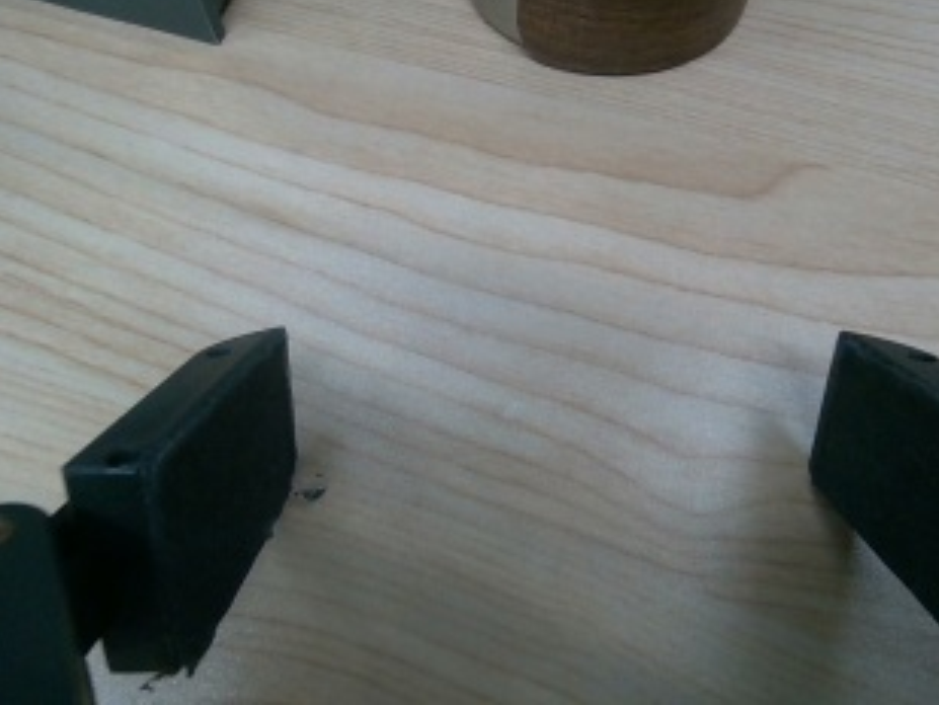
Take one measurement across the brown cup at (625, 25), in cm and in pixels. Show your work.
Real size ~ 5.1 cm
Edges: (493, 25), (733, 25)
Size in the image = 733 - 493 = 240 px
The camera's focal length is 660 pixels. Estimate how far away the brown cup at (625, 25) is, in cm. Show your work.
Distance = focal length * real size / size in the image = 660 * 5.1 / 240 = 14.0 cm
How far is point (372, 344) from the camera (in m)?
0.113
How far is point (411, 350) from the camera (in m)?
0.112
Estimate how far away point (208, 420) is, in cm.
6.9
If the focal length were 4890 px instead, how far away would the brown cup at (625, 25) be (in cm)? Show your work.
Distance = focal length * real size / size in the image = 4890 * 5.1 / 240 = 103.9 cm
